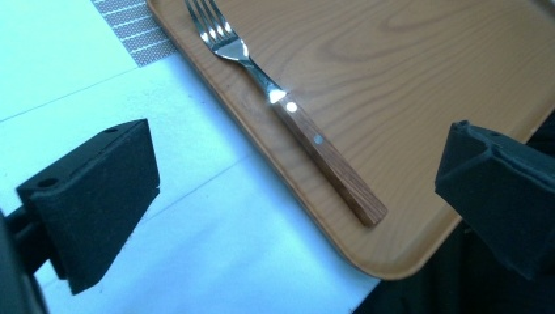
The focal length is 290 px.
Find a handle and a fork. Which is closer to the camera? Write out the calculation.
Handle: at (363, 202), depth ≈ 17.9 cm
Fork: at (224, 42), depth ≈ 20.4 cm
Depths: 17.9 < 20.4
Answer: handle
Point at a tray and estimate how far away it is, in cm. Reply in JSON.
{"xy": [394, 68], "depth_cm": 23.2}
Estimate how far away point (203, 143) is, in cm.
17.6
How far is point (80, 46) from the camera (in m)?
0.183
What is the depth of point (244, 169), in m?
0.176
